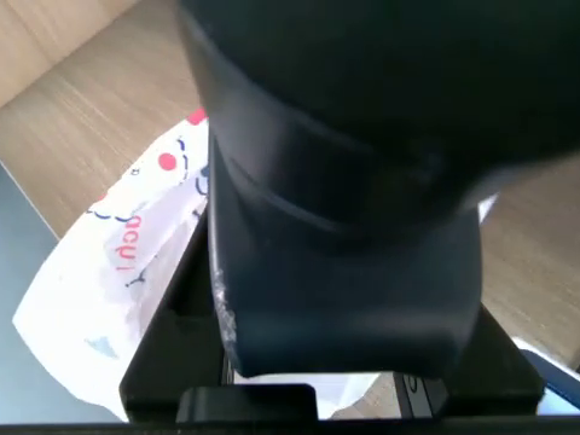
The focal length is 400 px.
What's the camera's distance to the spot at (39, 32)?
It's roughly 510mm from the lens.
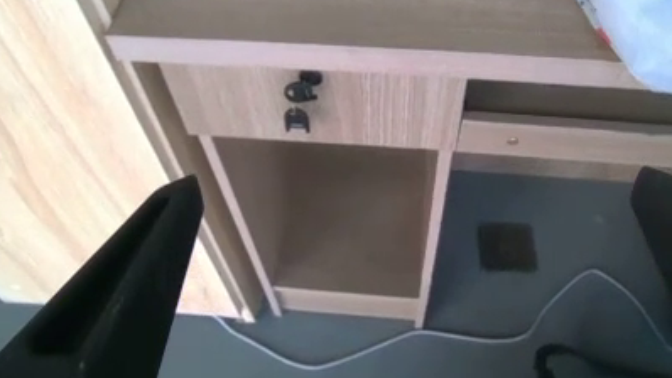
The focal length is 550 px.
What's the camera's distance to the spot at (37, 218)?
It's roughly 782mm from the lens.
